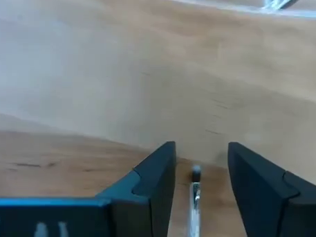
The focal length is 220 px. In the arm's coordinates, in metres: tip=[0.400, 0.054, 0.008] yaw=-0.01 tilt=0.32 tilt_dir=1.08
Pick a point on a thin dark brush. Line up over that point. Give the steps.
Thin dark brush: pixel (195, 190)
Spot straight below the gripper: (204, 152)
Gap right in the image: about -0.004 m
Gap up in the image: about -0.020 m
Image right, in the arm's axes = (cos(yaw), sin(yaw)) = (cos(-0.01), sin(-0.01)) = (1.000, -0.010)
Image up, in the arm's axes = (-sin(yaw), cos(yaw)) = (0.010, 1.000)
Move = gap right * image right + gap up * image up = -0.004 * (1.000, -0.010) + (-0.020) * (0.010, 1.000) = (-0.004, -0.020) m
Goal = tip + move = (0.400, 0.054) + (-0.004, -0.020) = (0.396, 0.034) m
Length of the move = sqrt((-0.004)^2 + (-0.020)^2) = 0.02040 m
Lined up before the move (within 0.02 m)? 0.02040 >= 0.02, so no
